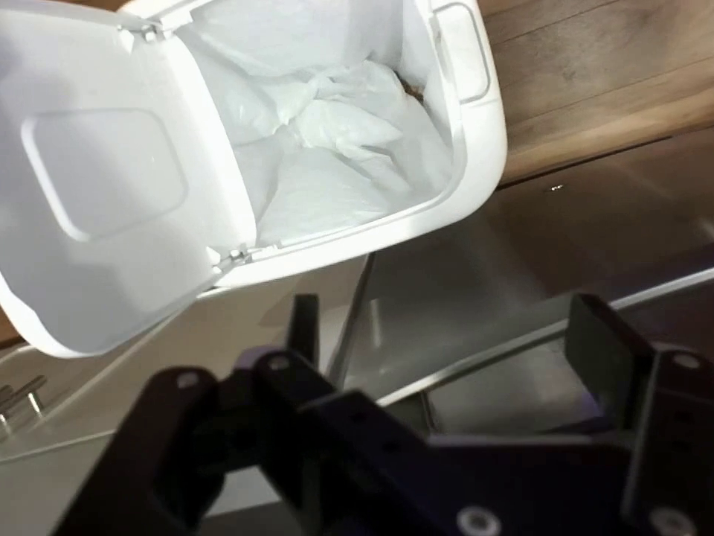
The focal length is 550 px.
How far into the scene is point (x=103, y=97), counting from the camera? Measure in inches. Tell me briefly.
Point (x=103, y=97) lies at roughly 18.9 inches from the camera.
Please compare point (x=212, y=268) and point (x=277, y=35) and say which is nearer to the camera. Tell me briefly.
In the comparison between point (x=212, y=268) and point (x=277, y=35), the closer to the camera is point (x=212, y=268).
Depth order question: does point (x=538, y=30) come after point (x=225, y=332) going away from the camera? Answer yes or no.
yes
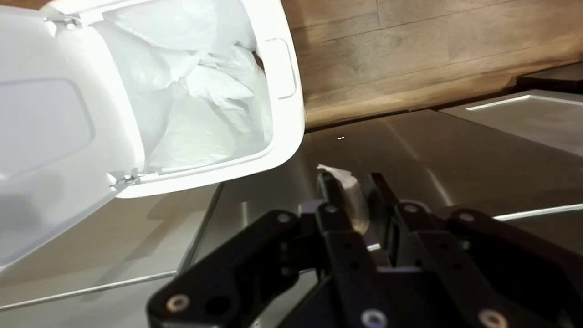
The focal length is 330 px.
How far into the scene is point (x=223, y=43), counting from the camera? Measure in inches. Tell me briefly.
Point (x=223, y=43) lies at roughly 28.0 inches from the camera.
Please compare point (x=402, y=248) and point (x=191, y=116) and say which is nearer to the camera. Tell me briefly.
In the comparison between point (x=402, y=248) and point (x=191, y=116), the closer to the camera is point (x=402, y=248).
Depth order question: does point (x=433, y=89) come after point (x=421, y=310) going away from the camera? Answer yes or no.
yes
